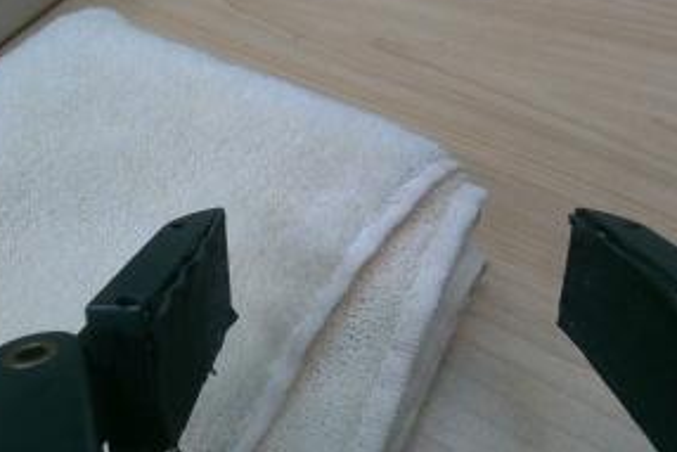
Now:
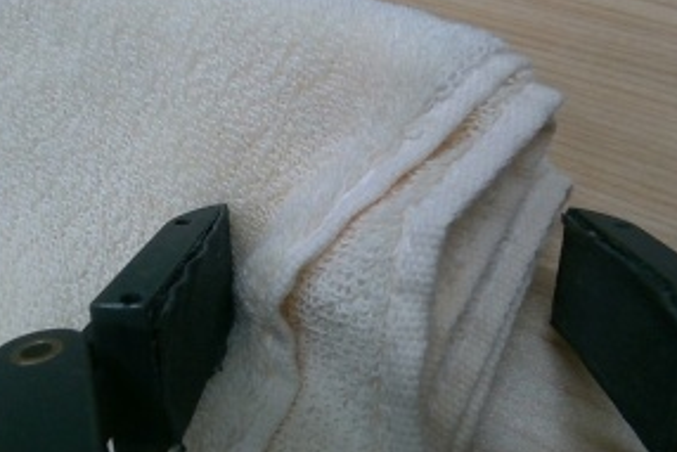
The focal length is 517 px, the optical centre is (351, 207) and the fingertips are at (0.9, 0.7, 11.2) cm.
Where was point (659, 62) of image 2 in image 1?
[561, 166]
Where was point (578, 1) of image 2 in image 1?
[507, 110]
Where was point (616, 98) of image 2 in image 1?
[528, 191]
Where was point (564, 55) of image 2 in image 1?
[493, 154]
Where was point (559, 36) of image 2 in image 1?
[490, 138]
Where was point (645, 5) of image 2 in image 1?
[554, 120]
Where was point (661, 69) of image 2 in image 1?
[562, 172]
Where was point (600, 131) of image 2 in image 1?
[514, 217]
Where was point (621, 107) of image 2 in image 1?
[531, 199]
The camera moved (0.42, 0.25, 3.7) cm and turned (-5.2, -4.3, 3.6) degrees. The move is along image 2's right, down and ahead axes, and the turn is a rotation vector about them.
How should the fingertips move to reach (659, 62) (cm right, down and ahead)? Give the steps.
In image 1: (561, 166)
Lens distortion: small
Without the rotation = (561, 166) rotated by (5.2, 4.3, -3.6) degrees = (606, 101)
Disparity in x = 606 - 659 = -53 px
Pixels from centre = 606 - 351 = 255 px
Depth = (focal length * move right - pixels from centre * move ahead) / disparity = (517 * 0.42 - 255 * 3.7) / (-53) = (217.14 - 943.5) / (-53) = -726.36 / (-53) = 13.7 cm
Right of the camera = (x - centre x) * depth / focal length = (659 - 351) * 13.7 / 517 = 8.2 cm
Down from the camera = (y - centre y) * depth / focal length = (62 - 207) * 13.7 / 517 = -3.8 cm
Offset = (right, down, depth) - fingertips = (8.2, -3.8, 13.7) - (0.9, 0.7, 11.2) = (7.3, -4.5, 2.5) cm
Between the fingers? no
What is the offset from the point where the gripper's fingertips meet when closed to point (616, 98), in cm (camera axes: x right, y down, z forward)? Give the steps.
In image 1: (528, 191)
Lens distortion: small
Without the rotation = (528, 191) rotated by (5.2, 4.3, -3.6) degrees = (571, 130)
Disparity in x = 571 - 616 = -45 px
Pixels from centre = 571 - 351 = 220 px
Depth = (focal length * move right - pixels from centre * move ahead) / disparity = (517 * 0.42 - 220 * 3.7) / (-45) = (217.14 - 814) / (-45) = -596.86 / (-45) = 13.3 cm
Right of the camera = (x - centre x) * depth / focal length = (616 - 351) * 13.3 / 517 = 6.8 cm
Down from the camera = (y - centre y) * depth / focal length = (98 - 207) * 13.3 / 517 = -2.8 cm
Offset = (right, down, depth) - fingertips = (6.8, -2.8, 13.3) - (0.9, 0.7, 11.2) = (5.9, -3.5, 2.1) cm
Between the fingers? no
